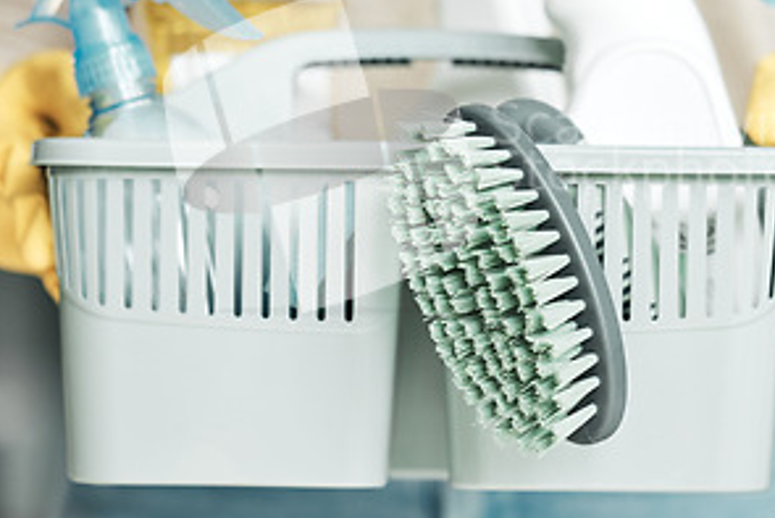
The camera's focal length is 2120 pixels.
Question: Guess how far the plastic cleaning caddy at pixel (313, 301) is from the lens. Round it.
Answer: 86 cm

Question: What's the range from the camera to the scrub brush? Round it.
Answer: 80 cm

Question: What distance is there between the scrub brush at pixel (508, 280) and the plastic cleaning caddy at pixel (313, 301)? Round it.
Answer: 10 cm

Question: Does the scrub brush surpass 10 cm in width?
Answer: no

Question: Roughly how long would you say the scrub brush is? Round it.
Answer: 13 cm

